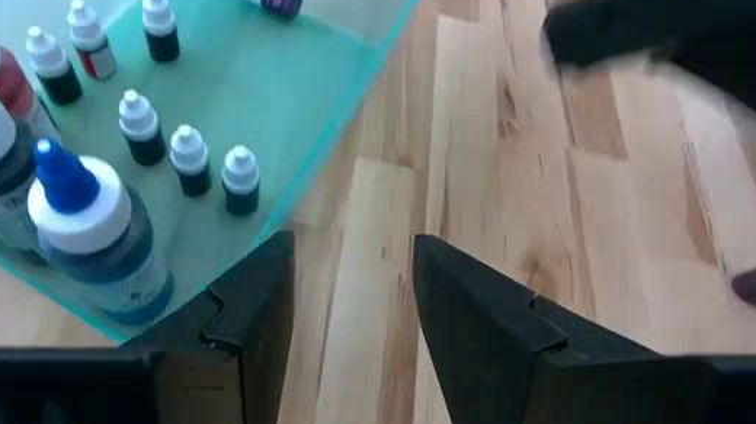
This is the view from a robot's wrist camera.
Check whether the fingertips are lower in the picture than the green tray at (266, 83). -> yes
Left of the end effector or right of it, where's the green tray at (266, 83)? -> left
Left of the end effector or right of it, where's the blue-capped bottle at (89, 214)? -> left
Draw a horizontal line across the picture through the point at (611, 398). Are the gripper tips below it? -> no
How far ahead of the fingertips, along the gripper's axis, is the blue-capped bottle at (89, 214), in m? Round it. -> 0.03 m
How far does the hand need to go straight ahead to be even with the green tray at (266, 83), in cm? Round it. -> 21 cm
